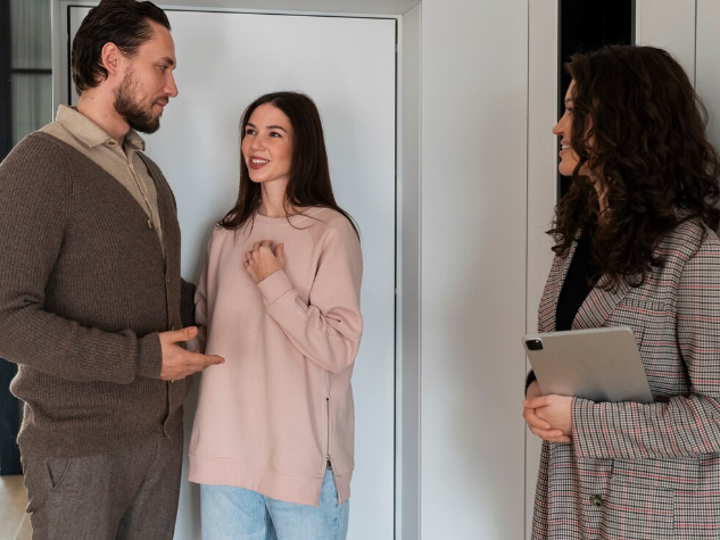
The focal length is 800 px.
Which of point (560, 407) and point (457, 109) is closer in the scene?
point (560, 407)

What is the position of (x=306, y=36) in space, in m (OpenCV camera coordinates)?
(-0.16, -0.71, 2.42)

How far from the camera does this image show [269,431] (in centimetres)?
198

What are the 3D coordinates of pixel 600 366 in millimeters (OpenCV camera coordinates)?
(426, 171, 1425)

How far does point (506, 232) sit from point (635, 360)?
42.2 inches

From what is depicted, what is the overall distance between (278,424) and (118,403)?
397 millimetres

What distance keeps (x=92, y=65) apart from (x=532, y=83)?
1.25m

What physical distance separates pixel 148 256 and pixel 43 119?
648 mm

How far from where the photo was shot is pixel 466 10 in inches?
91.8

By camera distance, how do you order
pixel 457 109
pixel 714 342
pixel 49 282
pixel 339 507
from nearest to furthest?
pixel 714 342, pixel 49 282, pixel 339 507, pixel 457 109

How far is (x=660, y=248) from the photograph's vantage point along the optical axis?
1420mm

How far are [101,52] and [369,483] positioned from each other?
1.53m

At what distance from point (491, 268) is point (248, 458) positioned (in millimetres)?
922

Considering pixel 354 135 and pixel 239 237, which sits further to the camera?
pixel 354 135

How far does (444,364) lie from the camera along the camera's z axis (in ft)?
7.88

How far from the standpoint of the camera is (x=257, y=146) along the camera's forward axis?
2.00 m

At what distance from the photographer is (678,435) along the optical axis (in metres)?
1.35

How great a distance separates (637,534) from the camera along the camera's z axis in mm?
1423

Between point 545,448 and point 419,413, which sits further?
point 419,413

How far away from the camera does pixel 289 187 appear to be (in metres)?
2.04

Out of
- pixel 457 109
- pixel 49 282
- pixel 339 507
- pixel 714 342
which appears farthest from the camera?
pixel 457 109

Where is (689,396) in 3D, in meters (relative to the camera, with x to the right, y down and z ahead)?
(0.57, 0.22, 1.40)

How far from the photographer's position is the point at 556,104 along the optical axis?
7.26 feet
